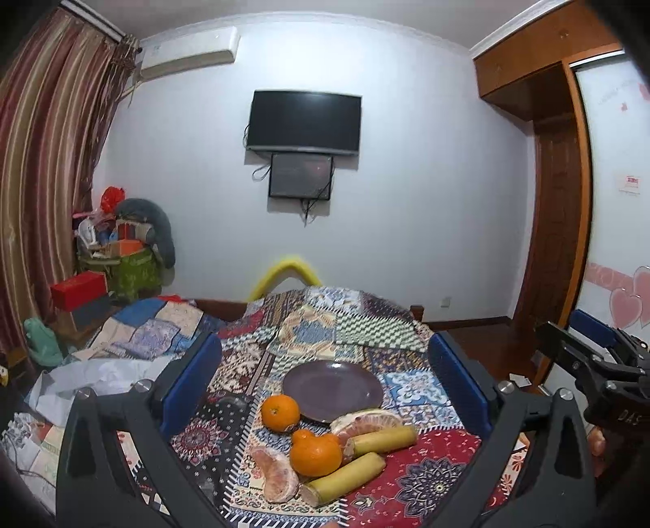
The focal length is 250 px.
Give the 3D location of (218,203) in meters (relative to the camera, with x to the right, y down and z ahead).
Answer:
(-0.728, -0.398, 1.555)

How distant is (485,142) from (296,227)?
1.70 meters

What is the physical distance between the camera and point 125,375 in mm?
449

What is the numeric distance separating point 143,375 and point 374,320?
0.69 meters

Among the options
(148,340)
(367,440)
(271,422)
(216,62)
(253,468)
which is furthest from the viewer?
(216,62)

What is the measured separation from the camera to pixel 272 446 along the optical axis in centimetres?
28.9

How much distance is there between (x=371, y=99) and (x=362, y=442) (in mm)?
1852

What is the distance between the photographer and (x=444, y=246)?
176.7cm

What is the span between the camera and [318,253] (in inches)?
66.89

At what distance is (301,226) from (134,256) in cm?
114.5

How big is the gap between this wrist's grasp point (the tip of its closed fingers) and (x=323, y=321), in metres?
0.65

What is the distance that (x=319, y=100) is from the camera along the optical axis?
4.572 ft

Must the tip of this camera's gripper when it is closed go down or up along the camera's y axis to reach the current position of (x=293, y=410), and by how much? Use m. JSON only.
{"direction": "down", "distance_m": 0.193}

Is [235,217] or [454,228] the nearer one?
[235,217]

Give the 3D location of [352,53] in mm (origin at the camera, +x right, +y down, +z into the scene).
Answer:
(201, -1550, 1365)

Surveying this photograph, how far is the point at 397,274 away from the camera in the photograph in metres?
1.79

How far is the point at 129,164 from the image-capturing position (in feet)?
4.58

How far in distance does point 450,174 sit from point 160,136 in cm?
219.9

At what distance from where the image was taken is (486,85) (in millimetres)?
1347

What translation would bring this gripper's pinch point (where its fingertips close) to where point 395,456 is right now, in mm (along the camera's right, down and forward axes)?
(103, 251, 144)

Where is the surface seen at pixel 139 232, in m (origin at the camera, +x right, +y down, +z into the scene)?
(-1.257, -0.202, 1.343)

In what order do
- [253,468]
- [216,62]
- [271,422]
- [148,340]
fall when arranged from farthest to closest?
[216,62]
[148,340]
[271,422]
[253,468]

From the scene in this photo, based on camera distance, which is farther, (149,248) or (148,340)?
(149,248)

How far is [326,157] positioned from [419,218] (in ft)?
2.58

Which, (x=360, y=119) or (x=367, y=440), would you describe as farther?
(x=360, y=119)

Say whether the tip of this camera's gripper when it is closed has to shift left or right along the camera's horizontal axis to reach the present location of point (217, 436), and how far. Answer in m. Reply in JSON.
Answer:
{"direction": "left", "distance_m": 0.159}

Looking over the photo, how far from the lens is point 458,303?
1.92m
